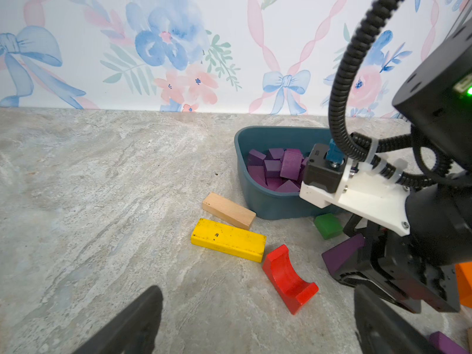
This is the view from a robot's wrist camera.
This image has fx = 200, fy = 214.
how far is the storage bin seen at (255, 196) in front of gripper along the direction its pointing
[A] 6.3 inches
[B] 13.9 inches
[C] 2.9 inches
[A]
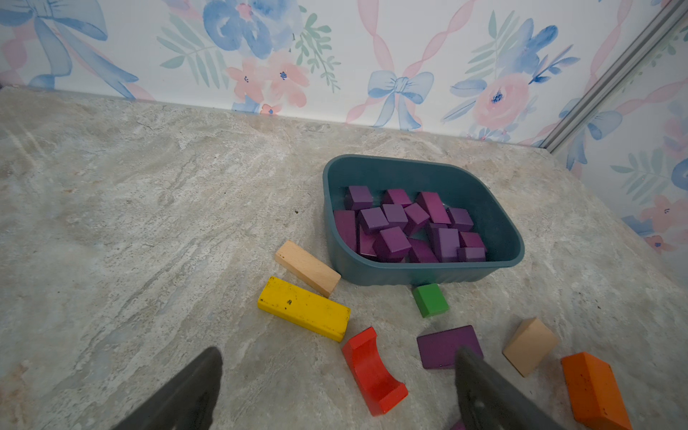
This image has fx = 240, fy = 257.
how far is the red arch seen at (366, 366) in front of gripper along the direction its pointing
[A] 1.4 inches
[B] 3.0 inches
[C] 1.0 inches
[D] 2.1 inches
[B]
